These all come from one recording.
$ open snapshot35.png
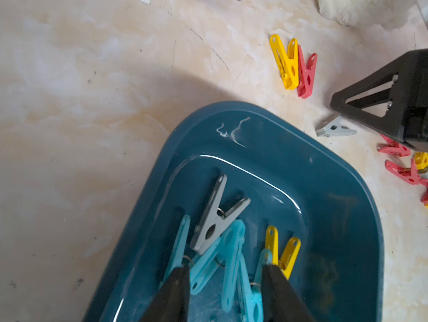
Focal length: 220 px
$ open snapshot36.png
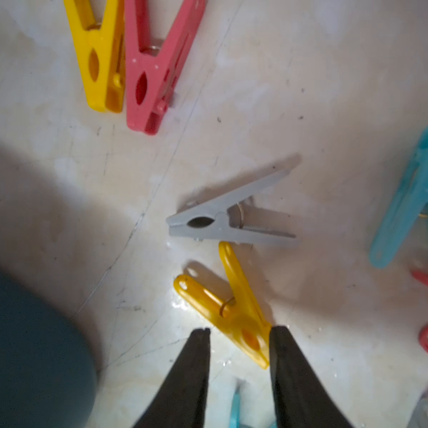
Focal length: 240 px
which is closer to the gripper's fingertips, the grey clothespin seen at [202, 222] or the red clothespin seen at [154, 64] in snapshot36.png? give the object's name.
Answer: The grey clothespin.
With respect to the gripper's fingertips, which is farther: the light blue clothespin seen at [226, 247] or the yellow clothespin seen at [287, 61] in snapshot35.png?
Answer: The yellow clothespin.
